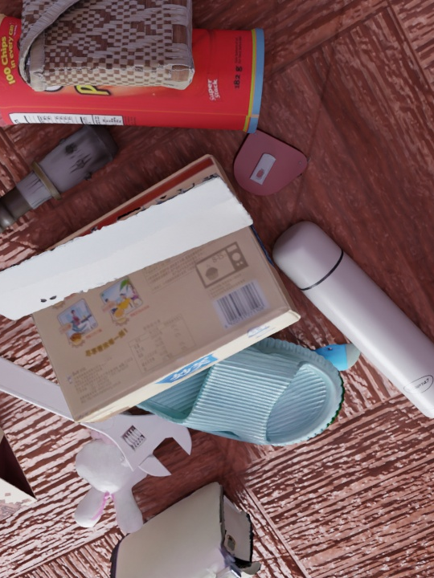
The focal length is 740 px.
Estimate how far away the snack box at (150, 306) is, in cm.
63.6
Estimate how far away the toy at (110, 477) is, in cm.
75.6
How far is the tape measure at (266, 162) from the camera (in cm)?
64.3
